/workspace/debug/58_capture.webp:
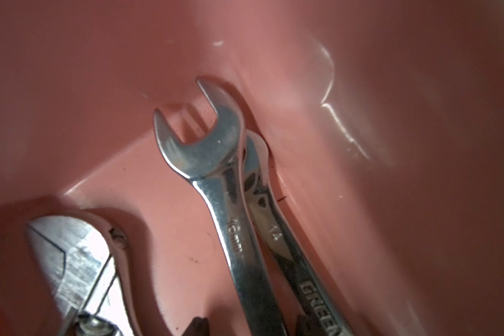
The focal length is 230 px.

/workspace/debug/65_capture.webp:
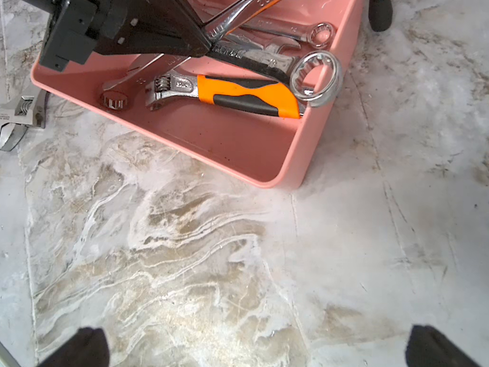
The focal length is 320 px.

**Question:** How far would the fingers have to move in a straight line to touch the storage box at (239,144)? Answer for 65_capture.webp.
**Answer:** 7.8 inches.

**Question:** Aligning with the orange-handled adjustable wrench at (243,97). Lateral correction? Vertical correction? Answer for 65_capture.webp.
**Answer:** Left 0.6 inches, up 0.4 inches.

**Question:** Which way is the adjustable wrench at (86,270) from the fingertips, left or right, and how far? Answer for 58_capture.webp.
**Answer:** Left 2.6 inches.

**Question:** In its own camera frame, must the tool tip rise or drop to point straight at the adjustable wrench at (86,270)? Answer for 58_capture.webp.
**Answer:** Up.

